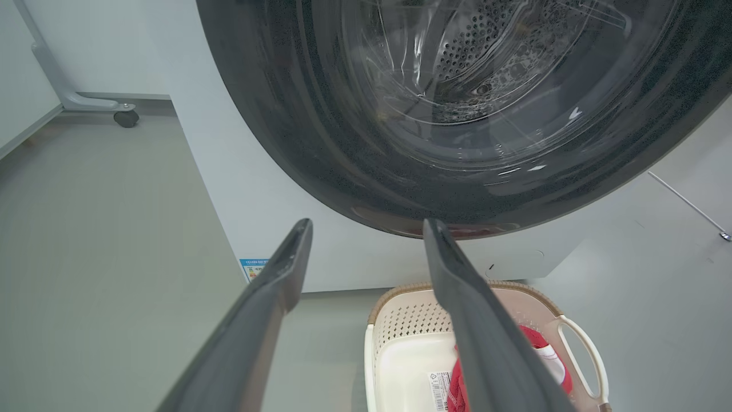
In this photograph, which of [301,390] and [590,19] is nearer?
[590,19]

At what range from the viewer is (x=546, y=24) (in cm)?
28.8

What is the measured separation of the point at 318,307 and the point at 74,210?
563 mm

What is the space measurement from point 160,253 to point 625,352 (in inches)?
39.90

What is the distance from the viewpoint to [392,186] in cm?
36.3

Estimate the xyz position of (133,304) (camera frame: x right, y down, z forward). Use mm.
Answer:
(-405, 150, 467)

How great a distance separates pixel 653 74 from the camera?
0.892ft

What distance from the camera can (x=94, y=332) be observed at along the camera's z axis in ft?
1.399

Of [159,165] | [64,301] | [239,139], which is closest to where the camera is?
[239,139]

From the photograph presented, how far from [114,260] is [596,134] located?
796mm

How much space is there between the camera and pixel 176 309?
477mm

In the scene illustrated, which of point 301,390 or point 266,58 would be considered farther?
point 301,390

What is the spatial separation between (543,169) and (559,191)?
4.1cm

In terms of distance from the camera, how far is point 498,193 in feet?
1.216

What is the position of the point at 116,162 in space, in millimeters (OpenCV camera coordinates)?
(-626, -141, 672)

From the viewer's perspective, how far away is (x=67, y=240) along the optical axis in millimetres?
515

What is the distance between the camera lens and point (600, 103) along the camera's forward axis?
305 mm

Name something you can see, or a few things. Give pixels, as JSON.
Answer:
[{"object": "basket", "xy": [411, 320]}]
